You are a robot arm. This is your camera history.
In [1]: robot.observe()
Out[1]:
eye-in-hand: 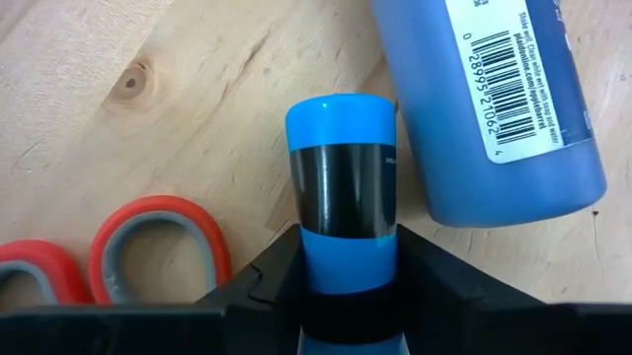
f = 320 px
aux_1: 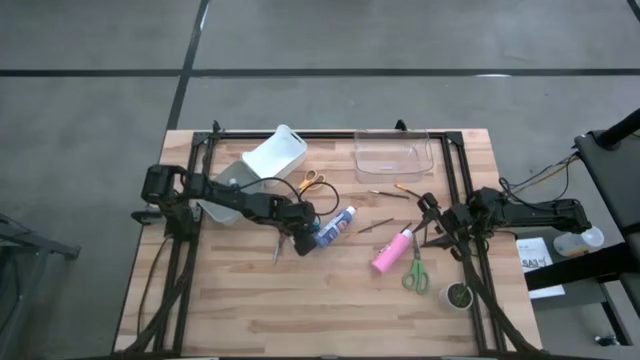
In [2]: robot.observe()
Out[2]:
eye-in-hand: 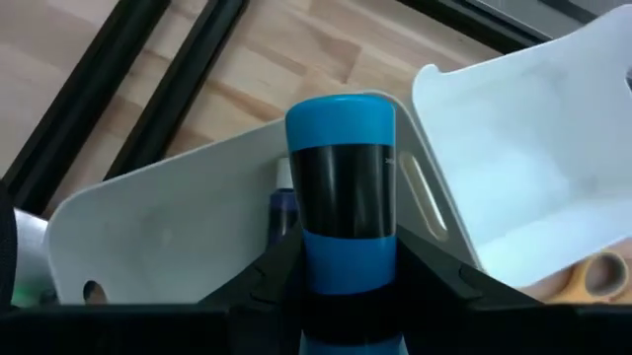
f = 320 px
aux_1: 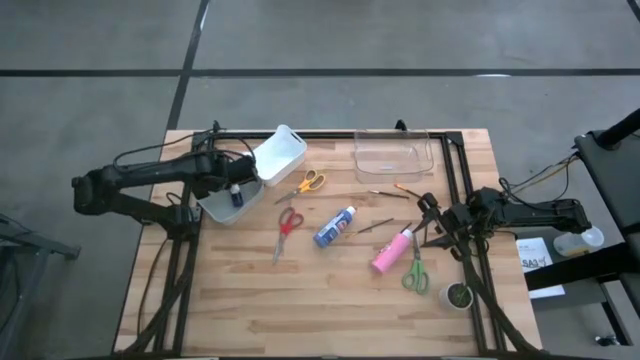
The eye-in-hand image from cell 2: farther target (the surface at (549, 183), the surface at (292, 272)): surface at (549, 183)
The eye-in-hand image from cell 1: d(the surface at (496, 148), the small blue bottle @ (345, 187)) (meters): 0.04
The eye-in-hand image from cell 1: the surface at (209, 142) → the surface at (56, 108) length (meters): 0.04
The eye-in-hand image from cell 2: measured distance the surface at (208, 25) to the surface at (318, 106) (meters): 0.20
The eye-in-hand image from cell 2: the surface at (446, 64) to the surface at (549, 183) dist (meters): 0.14
